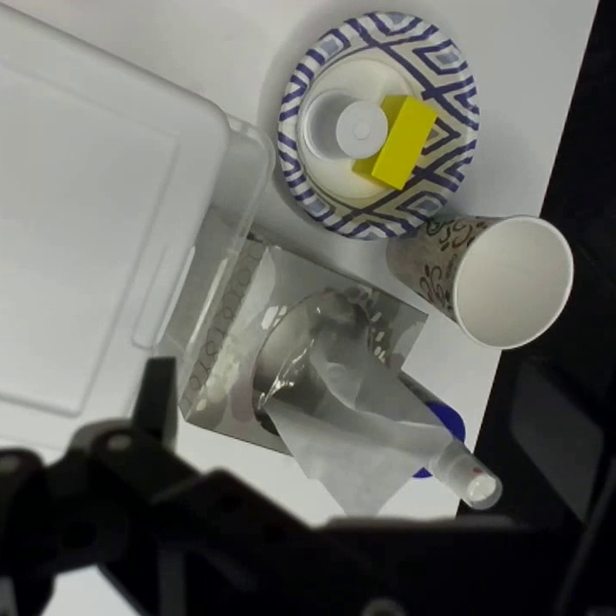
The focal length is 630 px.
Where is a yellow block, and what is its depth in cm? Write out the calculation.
Location: (386, 168)
Edge pixels: (377, 180), (414, 99)
Apparent size = sqrt((414 - 377)^2 + (180 - 99)^2) = 89 px
Actual size ≈ 6.1 cm
Distance = focal length * actual size / apparent size = 630 * 6.1 / 89 = 43.2 cm
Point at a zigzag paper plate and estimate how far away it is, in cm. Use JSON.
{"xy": [393, 37], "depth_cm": 42.9}
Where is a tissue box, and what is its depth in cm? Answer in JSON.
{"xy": [275, 279], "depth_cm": 34.1}
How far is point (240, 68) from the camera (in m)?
0.432
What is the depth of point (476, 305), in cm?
41.5
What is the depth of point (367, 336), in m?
0.364
